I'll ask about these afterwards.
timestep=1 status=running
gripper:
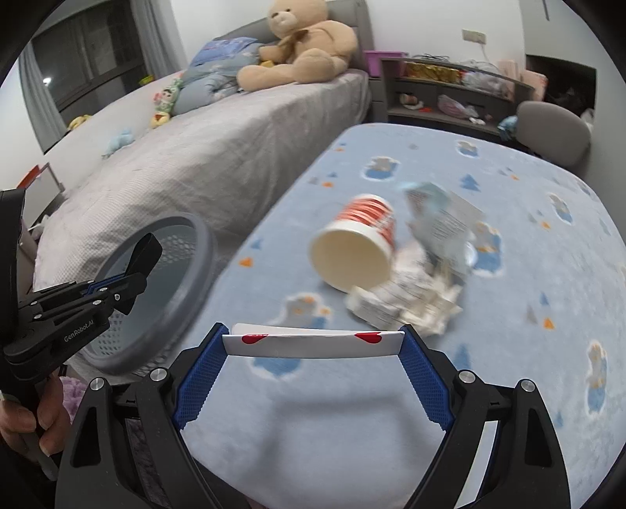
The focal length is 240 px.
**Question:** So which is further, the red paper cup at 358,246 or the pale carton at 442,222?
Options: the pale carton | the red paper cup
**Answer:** the red paper cup

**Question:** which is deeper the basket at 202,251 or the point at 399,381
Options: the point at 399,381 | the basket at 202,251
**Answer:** the basket at 202,251

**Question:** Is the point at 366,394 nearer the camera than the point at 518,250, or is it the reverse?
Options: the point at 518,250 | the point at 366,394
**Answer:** the point at 366,394

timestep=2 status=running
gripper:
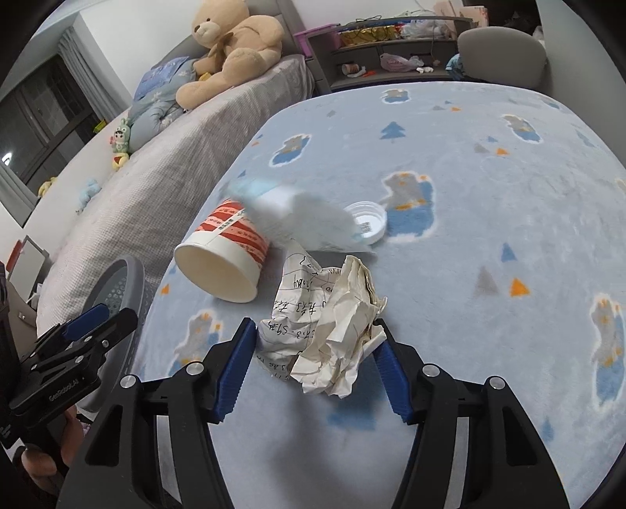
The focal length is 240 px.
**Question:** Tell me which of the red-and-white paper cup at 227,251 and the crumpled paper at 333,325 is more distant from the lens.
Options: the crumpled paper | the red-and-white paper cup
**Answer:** the red-and-white paper cup

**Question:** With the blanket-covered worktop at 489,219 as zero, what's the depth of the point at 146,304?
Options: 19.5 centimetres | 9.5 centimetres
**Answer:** 9.5 centimetres

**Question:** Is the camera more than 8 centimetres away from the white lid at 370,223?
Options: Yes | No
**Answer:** Yes

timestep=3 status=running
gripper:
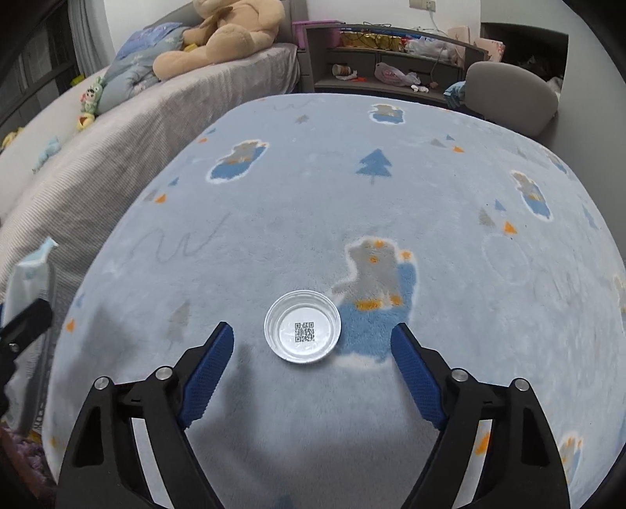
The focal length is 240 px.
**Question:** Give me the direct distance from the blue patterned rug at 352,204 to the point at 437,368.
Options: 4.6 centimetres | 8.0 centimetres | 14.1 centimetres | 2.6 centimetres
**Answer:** 14.1 centimetres

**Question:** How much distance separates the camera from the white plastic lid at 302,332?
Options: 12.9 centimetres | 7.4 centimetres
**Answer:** 12.9 centimetres

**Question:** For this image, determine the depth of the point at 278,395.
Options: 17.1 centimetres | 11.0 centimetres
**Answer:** 11.0 centimetres

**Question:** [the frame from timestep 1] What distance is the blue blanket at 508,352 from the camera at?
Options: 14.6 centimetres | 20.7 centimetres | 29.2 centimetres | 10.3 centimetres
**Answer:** 14.6 centimetres

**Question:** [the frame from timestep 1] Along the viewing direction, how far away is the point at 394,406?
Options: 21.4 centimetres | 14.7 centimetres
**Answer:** 14.7 centimetres

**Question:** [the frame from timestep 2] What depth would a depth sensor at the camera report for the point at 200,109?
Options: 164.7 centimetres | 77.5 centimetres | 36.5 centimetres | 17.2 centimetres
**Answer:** 77.5 centimetres

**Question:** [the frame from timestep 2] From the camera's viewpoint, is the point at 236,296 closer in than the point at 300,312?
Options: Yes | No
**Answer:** No

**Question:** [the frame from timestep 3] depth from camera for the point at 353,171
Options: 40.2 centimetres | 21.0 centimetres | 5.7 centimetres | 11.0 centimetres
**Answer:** 21.0 centimetres

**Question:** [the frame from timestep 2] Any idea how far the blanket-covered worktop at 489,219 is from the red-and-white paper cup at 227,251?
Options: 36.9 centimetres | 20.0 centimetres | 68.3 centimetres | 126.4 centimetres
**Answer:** 20.0 centimetres

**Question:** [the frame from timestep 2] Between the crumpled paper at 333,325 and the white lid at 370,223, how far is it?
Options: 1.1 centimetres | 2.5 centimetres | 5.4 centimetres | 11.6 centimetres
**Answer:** 11.6 centimetres

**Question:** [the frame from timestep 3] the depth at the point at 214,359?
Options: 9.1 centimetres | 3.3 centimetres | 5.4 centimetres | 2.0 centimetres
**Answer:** 9.1 centimetres

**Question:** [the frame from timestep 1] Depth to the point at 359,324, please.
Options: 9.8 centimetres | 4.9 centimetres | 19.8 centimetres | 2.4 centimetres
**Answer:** 19.8 centimetres

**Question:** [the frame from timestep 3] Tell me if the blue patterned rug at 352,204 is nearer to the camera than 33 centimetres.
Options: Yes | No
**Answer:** Yes

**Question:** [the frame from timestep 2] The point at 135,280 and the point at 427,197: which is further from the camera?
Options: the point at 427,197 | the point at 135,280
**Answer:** the point at 135,280

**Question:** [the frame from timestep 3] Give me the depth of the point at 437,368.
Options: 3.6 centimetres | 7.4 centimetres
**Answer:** 7.4 centimetres

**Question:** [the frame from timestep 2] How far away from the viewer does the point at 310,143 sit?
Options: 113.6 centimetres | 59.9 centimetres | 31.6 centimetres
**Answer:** 31.6 centimetres

